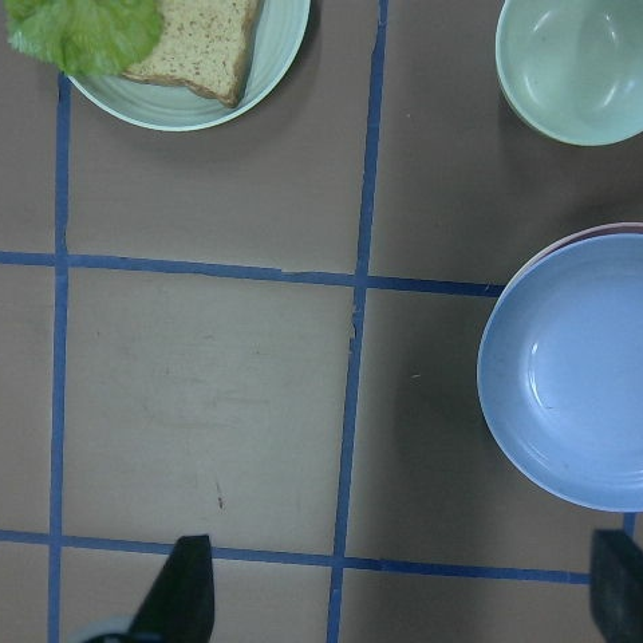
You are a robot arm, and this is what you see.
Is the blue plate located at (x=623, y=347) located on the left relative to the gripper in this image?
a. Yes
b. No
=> b.
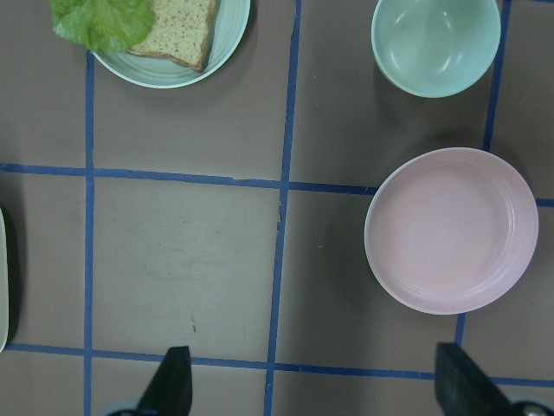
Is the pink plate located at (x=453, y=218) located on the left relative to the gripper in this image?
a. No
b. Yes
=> a.
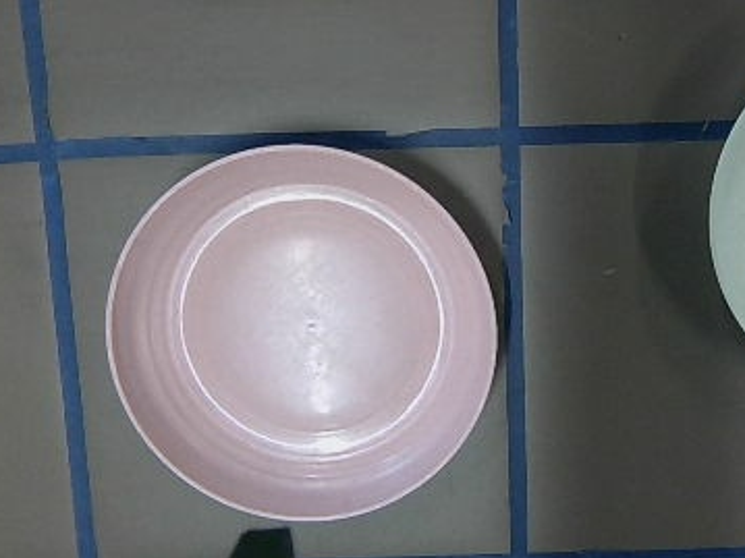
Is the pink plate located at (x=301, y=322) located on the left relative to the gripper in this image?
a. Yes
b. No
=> a.
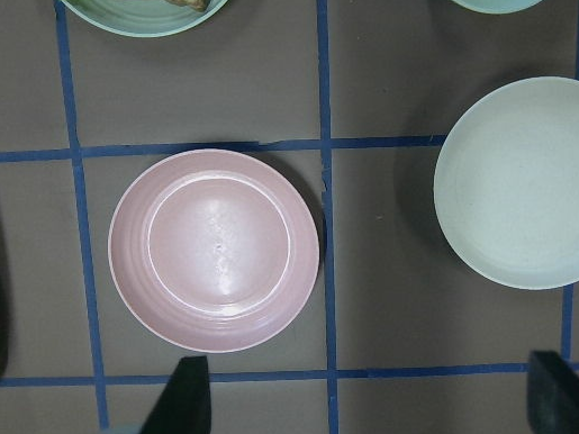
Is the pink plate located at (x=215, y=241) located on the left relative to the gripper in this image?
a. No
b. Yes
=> b.
